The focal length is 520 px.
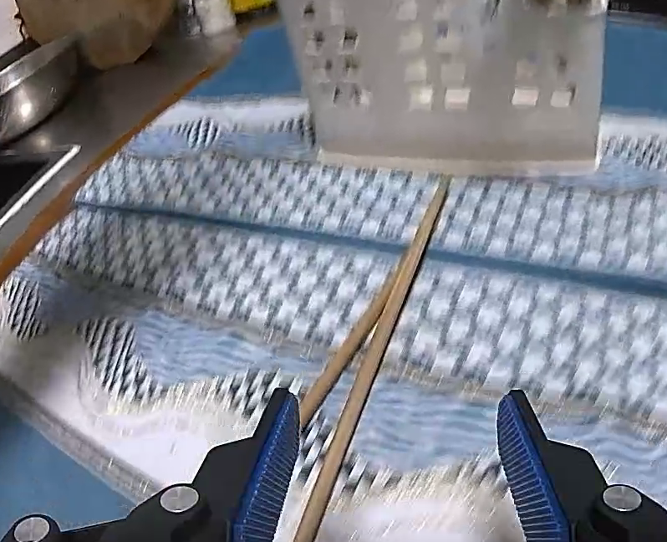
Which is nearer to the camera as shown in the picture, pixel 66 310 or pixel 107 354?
pixel 107 354

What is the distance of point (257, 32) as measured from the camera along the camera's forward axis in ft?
1.950

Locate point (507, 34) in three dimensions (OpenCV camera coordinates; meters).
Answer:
(0.090, -0.126, 0.241)

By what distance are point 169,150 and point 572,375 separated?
14.82 inches

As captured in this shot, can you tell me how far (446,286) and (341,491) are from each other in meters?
0.114

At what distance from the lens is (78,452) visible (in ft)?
0.772

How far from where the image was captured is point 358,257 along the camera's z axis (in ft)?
0.931

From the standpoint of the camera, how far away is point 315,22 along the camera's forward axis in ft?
0.920

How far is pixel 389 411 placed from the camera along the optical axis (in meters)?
0.212

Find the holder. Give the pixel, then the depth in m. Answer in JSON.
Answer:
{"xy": [445, 81], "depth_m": 0.275}

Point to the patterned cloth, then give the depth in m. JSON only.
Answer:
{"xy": [646, 307], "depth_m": 0.209}

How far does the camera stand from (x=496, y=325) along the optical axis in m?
0.229

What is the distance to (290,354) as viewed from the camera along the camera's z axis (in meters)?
0.249

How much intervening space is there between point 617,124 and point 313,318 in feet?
0.825

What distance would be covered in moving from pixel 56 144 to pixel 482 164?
0.578 metres

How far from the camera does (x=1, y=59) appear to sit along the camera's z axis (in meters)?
0.814

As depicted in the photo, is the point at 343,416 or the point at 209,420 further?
the point at 209,420

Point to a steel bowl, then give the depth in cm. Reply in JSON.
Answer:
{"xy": [19, 98], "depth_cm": 65.6}

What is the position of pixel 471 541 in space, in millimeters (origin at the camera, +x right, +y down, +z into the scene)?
(48, 99, 164)

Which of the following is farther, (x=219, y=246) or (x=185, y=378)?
(x=219, y=246)
